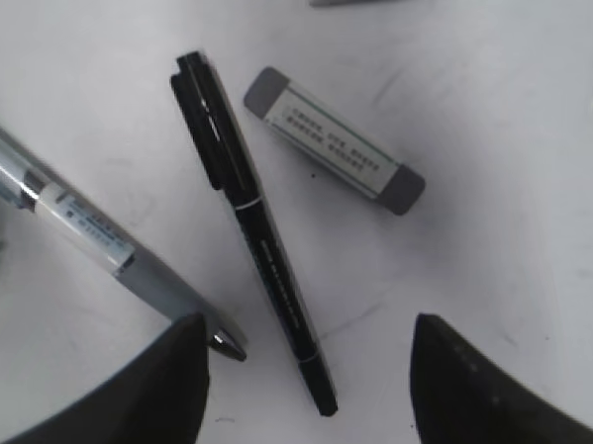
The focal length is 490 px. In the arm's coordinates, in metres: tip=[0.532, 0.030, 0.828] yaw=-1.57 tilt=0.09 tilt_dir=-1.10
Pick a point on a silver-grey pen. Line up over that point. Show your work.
Silver-grey pen: at (100, 247)
Going straight down, the gripper lands at: (292, 256)
Gap right in the picture ≈ -0.065 m
Gap up in the picture ≈ 0.006 m
Picture right, in the arm's axes = (cos(yaw), sin(yaw)) = (cos(-1.57), sin(-1.57)) = (0.001, -1.000)
Picture up, in the arm's axes = (-sin(yaw), cos(yaw)) = (1.000, 0.001)
Move = gap right × picture right + gap up × picture up = -0.065 × (0.001, -1.000) + 0.006 × (1.000, 0.001) = (0.006, 0.065) m
Goal = tip + move = (0.532, 0.030) + (0.006, 0.065) = (0.538, 0.095) m
Length of the move = √(0.006² + 0.065²) = 0.065 m
Lined up before the move (within 0.02 m)? 0.065 ≥ 0.02, so no
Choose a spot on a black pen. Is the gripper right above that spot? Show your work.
Black pen: at (252, 222)
Going straight down, the gripper lands at: (292, 256)
Gap right in the picture ≈ -0.014 m
Gap up in the picture ≈ 0.016 m
Picture right, in the arm's axes = (cos(yaw), sin(yaw)) = (cos(-1.57), sin(-1.57)) = (0.001, -1.000)
Picture up, in the arm's axes = (-sin(yaw), cos(yaw)) = (1.000, 0.001)
Move = gap right × picture right + gap up × picture up = -0.014 × (0.001, -1.000) + 0.016 × (1.000, 0.001) = (0.016, 0.014) m
Goal = tip + move = (0.532, 0.030) + (0.016, 0.014) = (0.548, 0.044) m
Length of the move = √(0.016² + 0.014²) = 0.021 m
Lined up (within 0.02 m)? 0.021 ≥ 0.02, so no
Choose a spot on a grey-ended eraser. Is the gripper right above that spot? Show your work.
Grey-ended eraser: at (333, 141)
Going straight down, the gripper lands at: (292, 256)
Gap right in the picture ≈ 0.012 m
Gap up in the picture ≈ 0.042 m
Picture right, in the arm's axes = (cos(yaw), sin(yaw)) = (cos(-1.57), sin(-1.57)) = (0.001, -1.000)
Picture up, in the arm's axes = (-sin(yaw), cos(yaw)) = (1.000, 0.001)
Move = gap right × picture right + gap up × picture up = 0.012 × (0.001, -1.000) + 0.042 × (1.000, 0.001) = (0.042, -0.012) m
Goal = tip + move = (0.532, 0.030) + (0.042, -0.012) = (0.574, 0.018) m
Length of the move = √(0.042² + (-0.012)²) = 0.044 m
Lined up (within 0.02 m)? 0.044 ≥ 0.02, so no
